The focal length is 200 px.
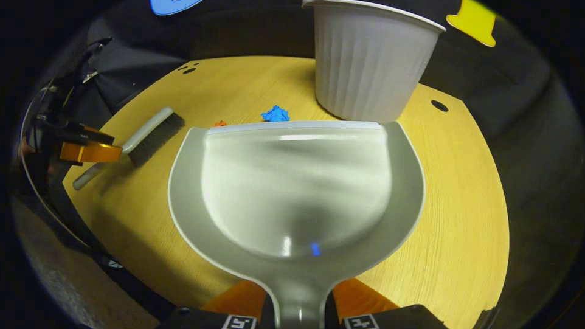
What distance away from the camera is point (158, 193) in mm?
273

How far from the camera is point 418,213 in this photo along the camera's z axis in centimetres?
11.7

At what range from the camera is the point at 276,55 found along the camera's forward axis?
1.993 ft

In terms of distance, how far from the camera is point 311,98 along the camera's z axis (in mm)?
421

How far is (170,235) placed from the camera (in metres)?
0.23

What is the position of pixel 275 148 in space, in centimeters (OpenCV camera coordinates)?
(-1.6, -1.8, 18.9)

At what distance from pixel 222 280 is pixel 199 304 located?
2.20 inches

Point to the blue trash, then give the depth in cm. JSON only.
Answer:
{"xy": [275, 114], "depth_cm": 35.3}

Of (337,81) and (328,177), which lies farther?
(337,81)

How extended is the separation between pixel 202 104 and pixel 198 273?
0.41m

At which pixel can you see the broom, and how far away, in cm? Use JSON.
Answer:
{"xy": [151, 139], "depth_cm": 31.8}

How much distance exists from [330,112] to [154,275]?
45.1cm

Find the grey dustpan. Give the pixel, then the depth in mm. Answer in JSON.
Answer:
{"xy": [297, 191], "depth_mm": 176}

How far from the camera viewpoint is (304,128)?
0.18 meters

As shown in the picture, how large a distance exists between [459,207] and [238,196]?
1.122ft

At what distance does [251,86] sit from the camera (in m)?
0.46

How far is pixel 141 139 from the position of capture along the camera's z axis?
0.29 metres

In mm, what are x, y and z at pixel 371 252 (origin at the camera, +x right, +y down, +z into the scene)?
(59, 72, 122)

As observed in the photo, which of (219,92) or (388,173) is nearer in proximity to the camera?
(388,173)

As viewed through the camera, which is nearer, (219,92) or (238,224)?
(238,224)
